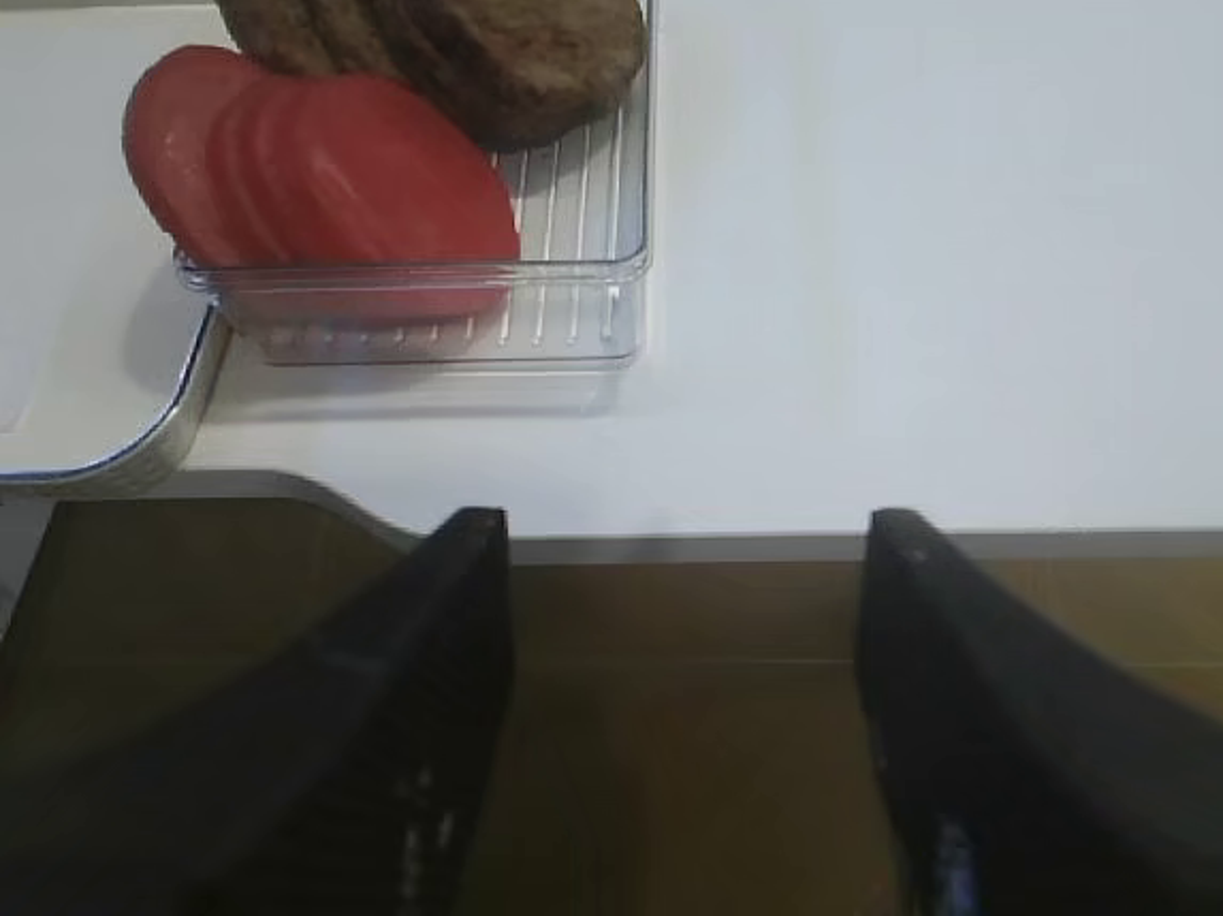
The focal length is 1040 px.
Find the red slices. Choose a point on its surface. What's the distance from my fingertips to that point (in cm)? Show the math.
Where the fingertips would meet: pixel (685, 584), depth ~ 12.2 cm
Red slices: pixel (363, 180), depth ~ 29.7 cm
Ahead = object depth - fingertip depth = 29.7 - 12.2 = 17.5 cm
Right of the fingertips ~ -9.2 cm
Down from the fingertips ~ -7.9 cm
Distance = sqrt(ahead**2 + right**2 + down**2) = sqrt(17.5**2 + (-9.2)**2 + (-7.9)**2) = 21.3 cm
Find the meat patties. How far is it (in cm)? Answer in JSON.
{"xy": [526, 18], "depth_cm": 35.7}
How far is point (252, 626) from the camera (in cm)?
112.0
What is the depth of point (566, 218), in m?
0.365
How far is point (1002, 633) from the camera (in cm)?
8.7
